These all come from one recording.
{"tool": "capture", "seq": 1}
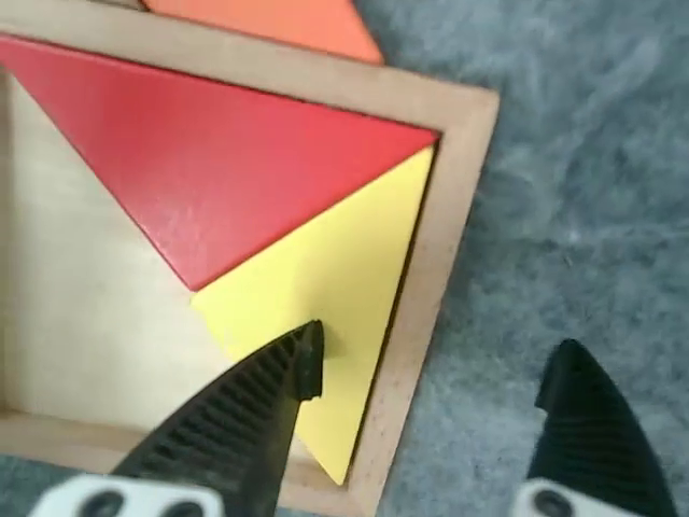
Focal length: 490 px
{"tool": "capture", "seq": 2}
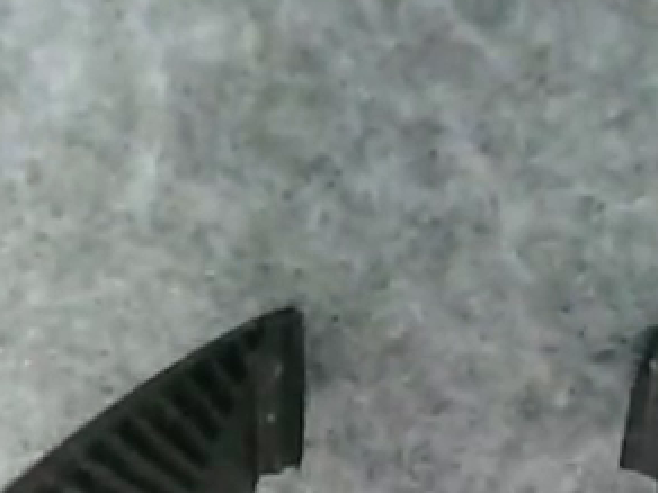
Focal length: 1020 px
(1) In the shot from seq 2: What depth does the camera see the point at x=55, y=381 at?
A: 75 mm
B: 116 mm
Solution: B
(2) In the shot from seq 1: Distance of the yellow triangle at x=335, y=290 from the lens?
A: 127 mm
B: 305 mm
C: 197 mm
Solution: A
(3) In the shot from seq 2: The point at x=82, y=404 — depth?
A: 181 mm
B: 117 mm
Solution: B
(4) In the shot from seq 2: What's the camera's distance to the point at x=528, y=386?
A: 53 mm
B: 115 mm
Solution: B
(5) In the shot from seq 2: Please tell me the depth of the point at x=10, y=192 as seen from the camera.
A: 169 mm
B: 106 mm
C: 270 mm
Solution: B
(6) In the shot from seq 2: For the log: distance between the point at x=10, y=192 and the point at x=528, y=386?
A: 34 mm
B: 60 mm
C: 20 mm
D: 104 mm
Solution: B
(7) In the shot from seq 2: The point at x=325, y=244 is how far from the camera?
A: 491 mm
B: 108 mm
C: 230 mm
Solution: B
